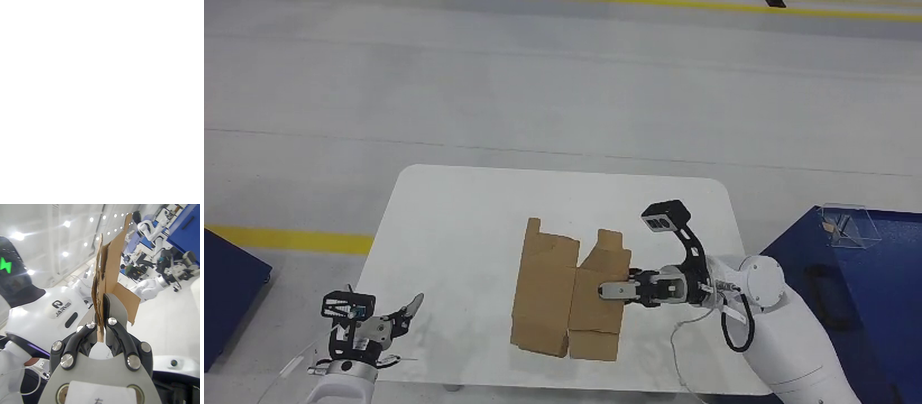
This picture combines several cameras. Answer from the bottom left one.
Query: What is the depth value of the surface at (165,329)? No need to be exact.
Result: It's roughly 146 centimetres from the lens.
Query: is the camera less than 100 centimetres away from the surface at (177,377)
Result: Yes
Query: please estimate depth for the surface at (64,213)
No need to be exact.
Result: Around 339 centimetres.
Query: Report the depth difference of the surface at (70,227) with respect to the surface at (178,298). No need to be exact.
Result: The surface at (70,227) is 235 centimetres farther back.
